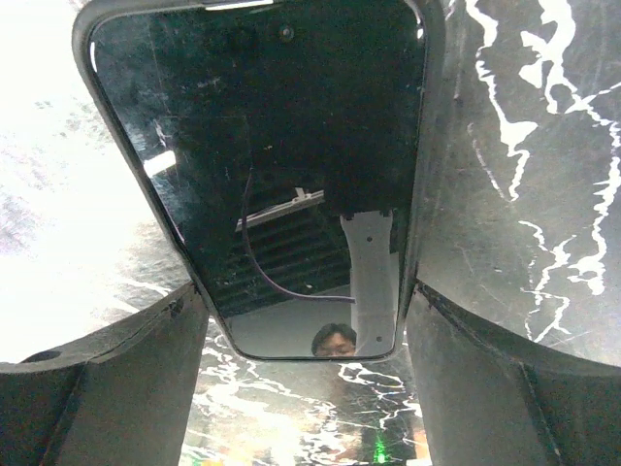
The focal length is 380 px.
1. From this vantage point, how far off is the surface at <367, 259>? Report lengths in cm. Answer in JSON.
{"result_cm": 12.3}
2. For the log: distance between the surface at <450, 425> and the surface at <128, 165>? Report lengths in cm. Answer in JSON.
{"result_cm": 11.4}
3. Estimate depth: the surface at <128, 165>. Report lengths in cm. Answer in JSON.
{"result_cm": 10.9}
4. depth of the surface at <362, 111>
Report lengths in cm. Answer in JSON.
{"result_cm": 8.9}
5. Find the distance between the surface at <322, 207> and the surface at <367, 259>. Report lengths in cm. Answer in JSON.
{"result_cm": 2.6}
